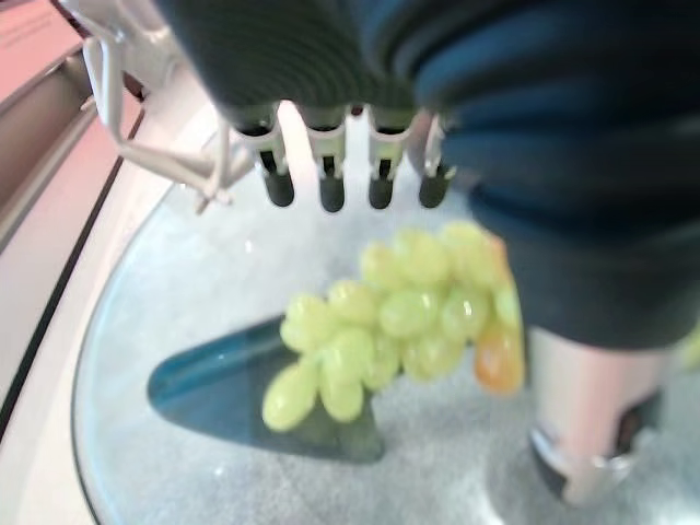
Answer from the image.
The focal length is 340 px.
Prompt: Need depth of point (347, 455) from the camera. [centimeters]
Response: 24.0 cm

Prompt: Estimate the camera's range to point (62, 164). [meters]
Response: 1.523 m

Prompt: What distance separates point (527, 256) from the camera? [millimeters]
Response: 55 mm

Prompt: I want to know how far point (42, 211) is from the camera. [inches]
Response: 52.2 in

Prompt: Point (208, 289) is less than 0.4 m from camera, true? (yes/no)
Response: Yes

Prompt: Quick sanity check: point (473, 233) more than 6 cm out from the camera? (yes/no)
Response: Yes

